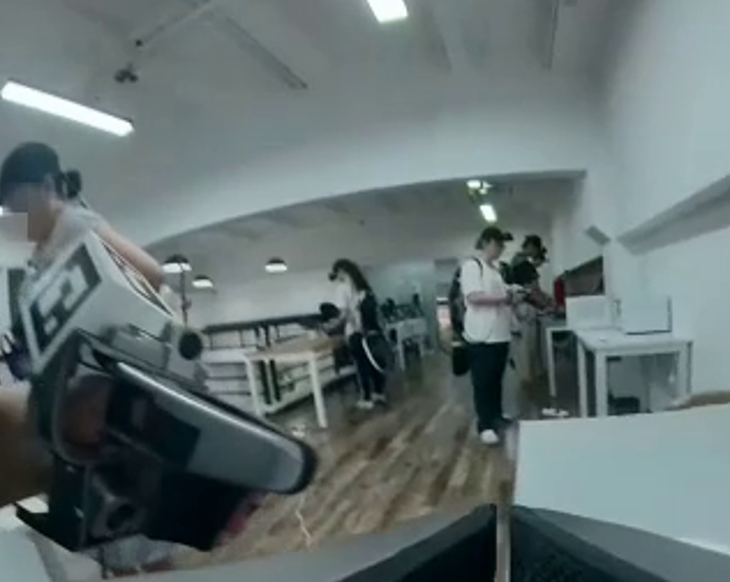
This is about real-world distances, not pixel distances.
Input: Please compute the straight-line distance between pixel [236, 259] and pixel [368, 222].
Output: 2.063 m
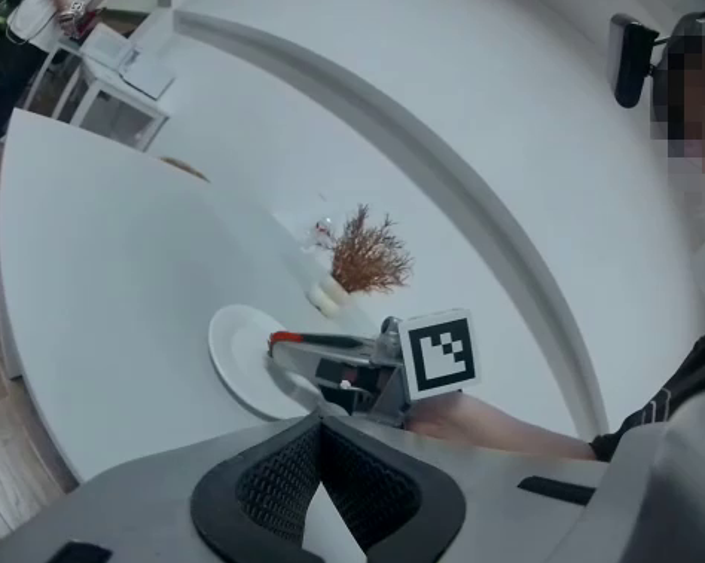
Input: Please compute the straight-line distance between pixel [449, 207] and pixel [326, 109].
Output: 0.750 m
